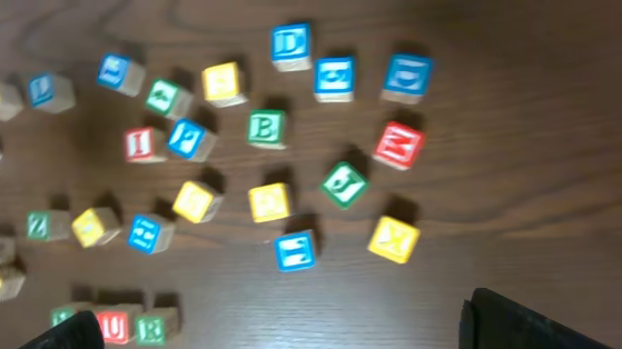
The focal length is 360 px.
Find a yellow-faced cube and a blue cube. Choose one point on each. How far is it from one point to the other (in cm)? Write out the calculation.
Yellow-faced cube: pixel (269, 205), depth ~ 31.8 cm
Blue cube: pixel (294, 245), depth ~ 31.2 cm
Gap in the image plane ~ 4.0 cm
Depth gap = 31.8 - 31.2 = 0.6 cm
Total distance = sqrt(gap in the image plane**2 + depth gap**2) = sqrt(4.0**2 + 0.6**2) = 4.0 cm
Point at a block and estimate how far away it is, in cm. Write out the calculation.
Location: (395, 235)
Edge pixels: (374, 231), (413, 248)
Span in the image = sqrt((413 - 374)**2 + (248 - 231)**2) = 43 px
Physical span ~ 3.3 cm
Depth = focal length * physical span / span in the image = 360 * 3.3 / 43 = 27.6 cm
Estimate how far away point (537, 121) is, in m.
0.290
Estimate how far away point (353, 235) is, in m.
0.328
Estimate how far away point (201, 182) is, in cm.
35.4
